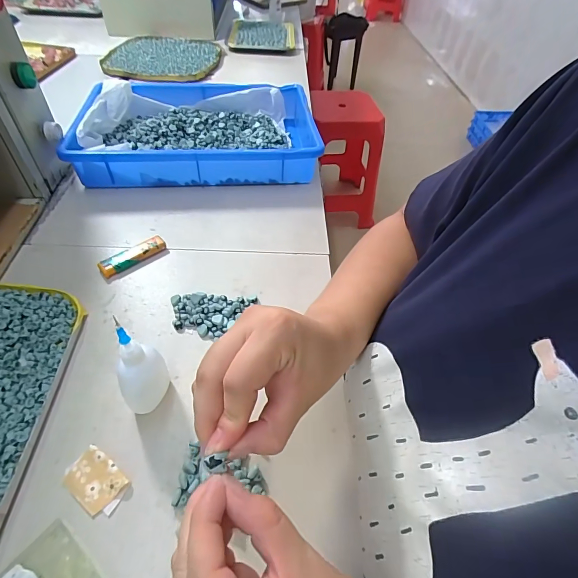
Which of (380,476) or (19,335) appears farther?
(19,335)

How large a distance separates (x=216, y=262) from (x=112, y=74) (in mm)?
667

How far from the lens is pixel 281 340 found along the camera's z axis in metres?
0.194

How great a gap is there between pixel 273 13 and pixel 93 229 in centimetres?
122.6

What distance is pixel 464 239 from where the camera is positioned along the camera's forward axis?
23.9 cm

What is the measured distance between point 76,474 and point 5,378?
0.112 metres

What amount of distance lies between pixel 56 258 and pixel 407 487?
1.422ft

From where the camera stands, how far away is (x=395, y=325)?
0.850ft

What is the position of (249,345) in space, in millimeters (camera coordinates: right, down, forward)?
(-22, 31, 194)

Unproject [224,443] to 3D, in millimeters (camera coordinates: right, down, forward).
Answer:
(-34, 79, 184)

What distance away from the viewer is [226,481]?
0.580 feet

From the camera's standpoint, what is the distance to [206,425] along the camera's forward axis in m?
0.192

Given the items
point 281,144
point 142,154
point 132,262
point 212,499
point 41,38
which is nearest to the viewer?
point 212,499

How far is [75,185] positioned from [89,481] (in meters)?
0.426

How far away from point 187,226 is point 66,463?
297 mm

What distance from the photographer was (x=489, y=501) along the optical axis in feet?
0.573

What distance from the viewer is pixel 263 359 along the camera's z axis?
18.8 cm

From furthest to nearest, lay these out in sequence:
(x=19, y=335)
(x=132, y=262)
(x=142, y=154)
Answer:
1. (x=142, y=154)
2. (x=132, y=262)
3. (x=19, y=335)

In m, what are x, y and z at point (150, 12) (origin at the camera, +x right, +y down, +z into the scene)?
(-0.387, -0.769, 0.960)

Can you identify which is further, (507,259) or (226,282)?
(226,282)

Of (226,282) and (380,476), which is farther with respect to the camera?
(226,282)

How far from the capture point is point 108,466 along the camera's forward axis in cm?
27.8

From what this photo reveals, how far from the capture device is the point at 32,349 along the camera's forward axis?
32.9 cm
